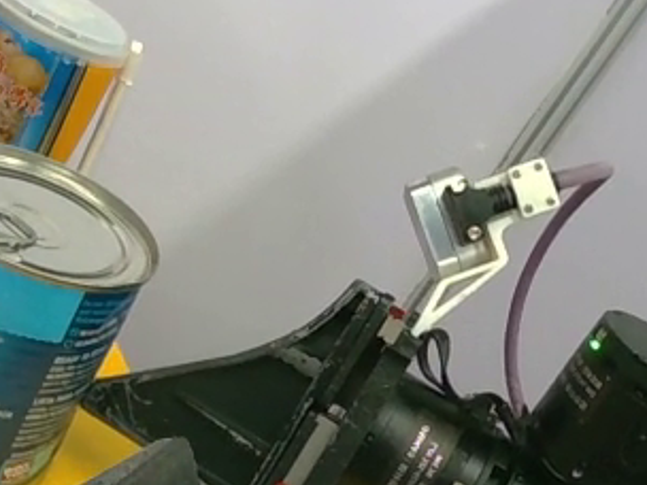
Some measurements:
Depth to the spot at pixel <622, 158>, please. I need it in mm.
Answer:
About 971 millimetres
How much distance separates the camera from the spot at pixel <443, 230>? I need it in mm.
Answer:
About 319 millimetres
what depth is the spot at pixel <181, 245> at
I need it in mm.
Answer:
About 872 millimetres
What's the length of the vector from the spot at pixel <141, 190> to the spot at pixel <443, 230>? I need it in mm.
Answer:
About 535 millimetres
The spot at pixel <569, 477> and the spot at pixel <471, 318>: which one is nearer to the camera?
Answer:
The spot at pixel <569, 477>
